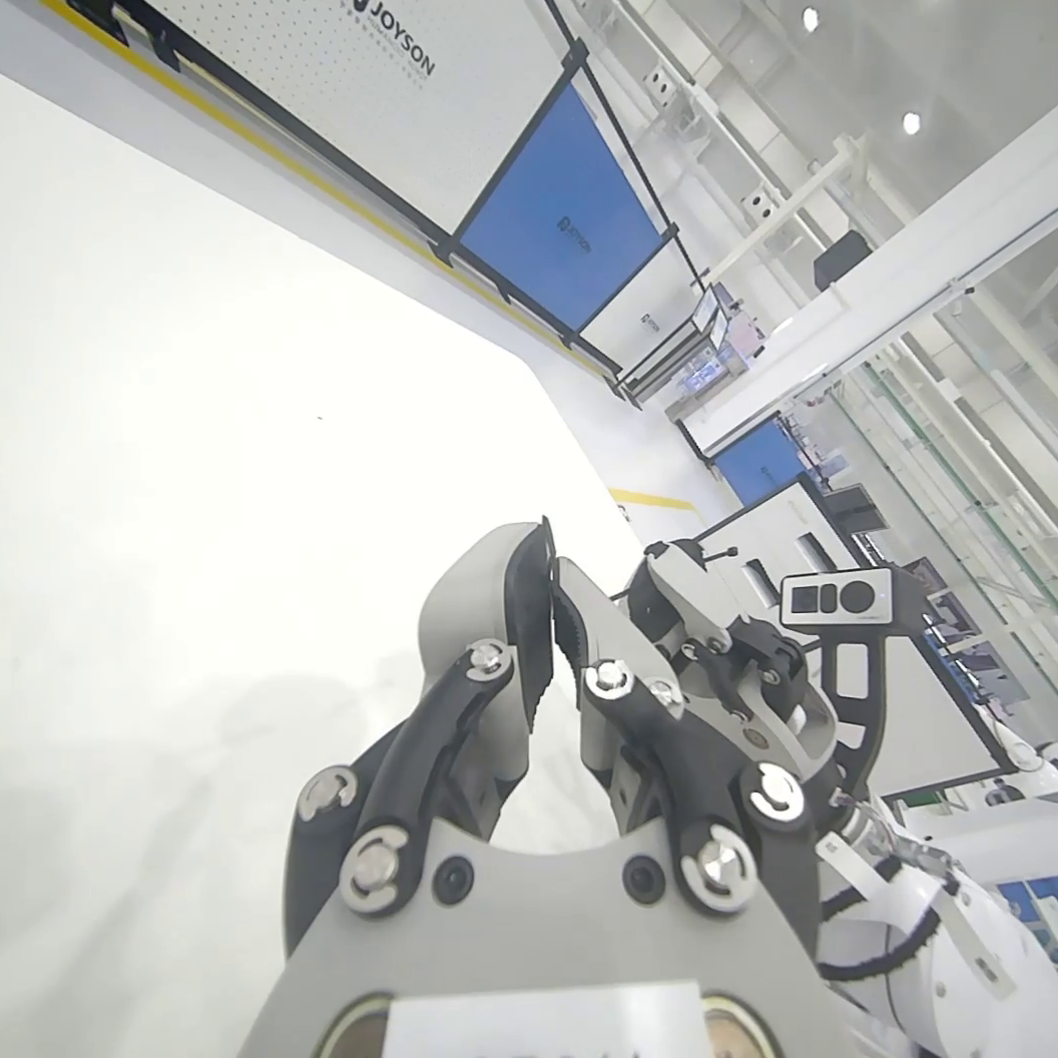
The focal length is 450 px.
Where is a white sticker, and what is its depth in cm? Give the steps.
Position in the image: (624, 1019)
Edge pixels: (389, 1019), (702, 1019)
Apparent size = 702 - 389 = 313 px
Real size: about 3.9 cm
Distance from the camera = focal length * real size / apparent size = 450 * 3.9 / 313 = 5.6 cm
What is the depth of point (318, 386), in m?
0.313
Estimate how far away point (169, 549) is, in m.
0.192
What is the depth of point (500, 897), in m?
0.061
